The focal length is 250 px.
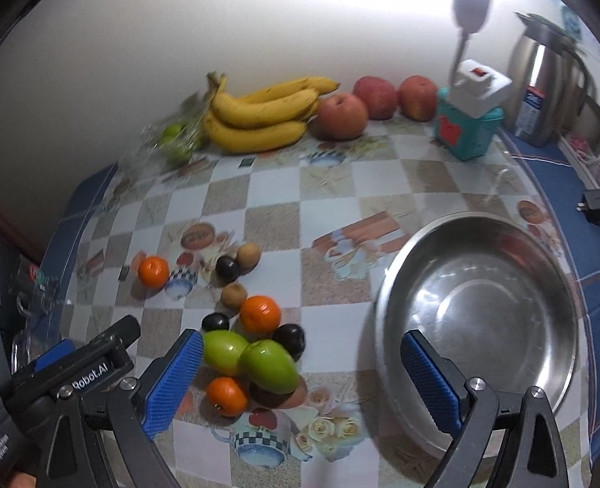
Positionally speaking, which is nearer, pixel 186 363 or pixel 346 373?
pixel 186 363

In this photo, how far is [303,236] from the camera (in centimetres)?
26.5

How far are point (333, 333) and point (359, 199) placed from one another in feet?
0.50

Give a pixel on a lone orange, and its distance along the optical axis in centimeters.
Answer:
(153,271), 24.9 centimeters

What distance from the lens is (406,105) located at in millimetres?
333

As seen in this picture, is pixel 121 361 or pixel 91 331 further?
pixel 91 331

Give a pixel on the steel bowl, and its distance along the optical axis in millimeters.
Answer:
[478,327], 180 millimeters

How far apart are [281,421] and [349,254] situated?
172 mm

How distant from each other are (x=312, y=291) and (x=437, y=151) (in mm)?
267

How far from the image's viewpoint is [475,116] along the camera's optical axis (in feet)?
0.69

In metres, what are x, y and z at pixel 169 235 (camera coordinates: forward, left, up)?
(0.310, 0.180, 0.015)

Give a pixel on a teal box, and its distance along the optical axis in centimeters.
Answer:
(469, 126), 23.7 centimeters

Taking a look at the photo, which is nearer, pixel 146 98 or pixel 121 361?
pixel 121 361

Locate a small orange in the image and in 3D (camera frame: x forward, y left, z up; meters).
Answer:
(227,396), at (0.166, 0.059, -0.122)

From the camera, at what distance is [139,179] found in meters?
0.41

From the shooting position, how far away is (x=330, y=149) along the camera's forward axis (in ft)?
1.09

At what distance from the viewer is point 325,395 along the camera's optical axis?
18.2cm

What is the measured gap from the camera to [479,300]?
7.62 inches

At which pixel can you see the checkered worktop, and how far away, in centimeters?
(334, 194), 28.7 centimeters

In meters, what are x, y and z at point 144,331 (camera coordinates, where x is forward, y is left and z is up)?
(0.243, 0.189, -0.102)

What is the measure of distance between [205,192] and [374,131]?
0.27 m

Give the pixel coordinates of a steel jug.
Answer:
[544, 81]

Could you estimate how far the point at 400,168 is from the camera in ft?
0.96
